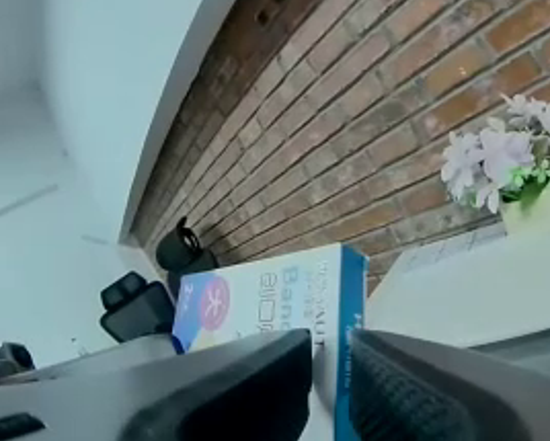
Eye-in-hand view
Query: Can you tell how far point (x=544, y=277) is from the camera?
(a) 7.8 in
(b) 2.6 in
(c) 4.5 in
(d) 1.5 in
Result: a
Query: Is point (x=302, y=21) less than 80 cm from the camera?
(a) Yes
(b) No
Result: a
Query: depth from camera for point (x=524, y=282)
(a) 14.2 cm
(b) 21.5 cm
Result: b
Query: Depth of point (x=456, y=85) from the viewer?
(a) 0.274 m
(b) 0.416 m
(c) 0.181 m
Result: b
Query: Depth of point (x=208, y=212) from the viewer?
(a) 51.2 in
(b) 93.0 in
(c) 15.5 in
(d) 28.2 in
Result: a
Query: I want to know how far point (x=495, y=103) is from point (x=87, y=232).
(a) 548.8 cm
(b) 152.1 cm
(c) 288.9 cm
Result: c
